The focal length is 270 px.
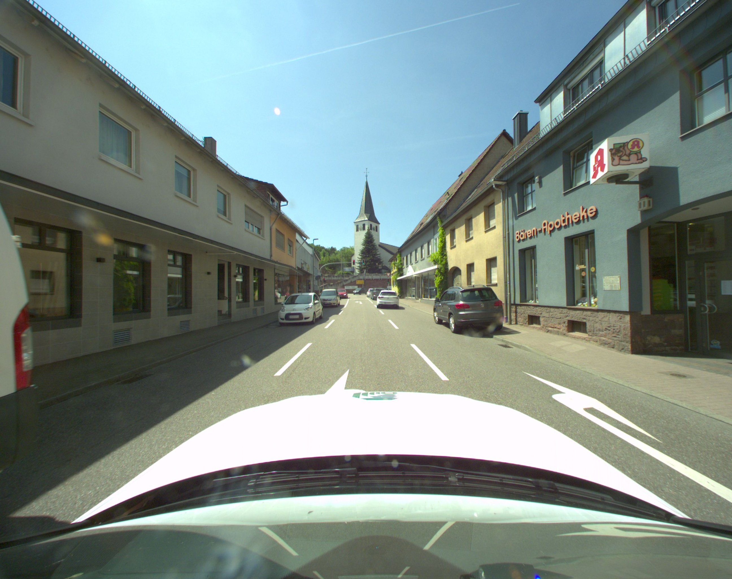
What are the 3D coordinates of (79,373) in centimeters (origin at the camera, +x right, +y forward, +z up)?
(-241, 226, -70)

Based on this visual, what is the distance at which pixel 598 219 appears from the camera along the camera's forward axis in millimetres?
7197

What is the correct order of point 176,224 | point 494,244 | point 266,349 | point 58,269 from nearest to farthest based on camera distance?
point 58,269 < point 266,349 < point 176,224 < point 494,244

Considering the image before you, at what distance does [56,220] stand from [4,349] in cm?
101

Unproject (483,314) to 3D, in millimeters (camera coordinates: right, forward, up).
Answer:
(3871, 9420, -894)

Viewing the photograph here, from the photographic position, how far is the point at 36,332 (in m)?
1.97

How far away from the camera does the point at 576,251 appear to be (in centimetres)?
844

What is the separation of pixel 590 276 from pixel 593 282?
0.19m

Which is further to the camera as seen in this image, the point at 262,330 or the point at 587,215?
the point at 262,330

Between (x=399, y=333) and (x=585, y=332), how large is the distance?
550 centimetres

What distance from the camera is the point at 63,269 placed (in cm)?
218

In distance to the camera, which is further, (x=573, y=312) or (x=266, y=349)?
(x=573, y=312)

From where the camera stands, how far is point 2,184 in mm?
1907

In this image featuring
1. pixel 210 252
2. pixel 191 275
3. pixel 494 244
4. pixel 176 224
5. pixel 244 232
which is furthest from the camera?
pixel 244 232

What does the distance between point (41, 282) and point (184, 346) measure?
21.1 ft

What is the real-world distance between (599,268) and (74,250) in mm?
9807

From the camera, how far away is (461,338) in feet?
29.0

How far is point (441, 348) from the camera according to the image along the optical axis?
7.27 m

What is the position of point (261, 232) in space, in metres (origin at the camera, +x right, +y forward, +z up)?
(-6.78, 16.94, 3.36)

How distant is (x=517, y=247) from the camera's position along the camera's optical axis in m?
10.9

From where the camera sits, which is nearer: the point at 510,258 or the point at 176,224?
the point at 176,224

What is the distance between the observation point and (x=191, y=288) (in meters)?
10.1

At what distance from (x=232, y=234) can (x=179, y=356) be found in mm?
7862
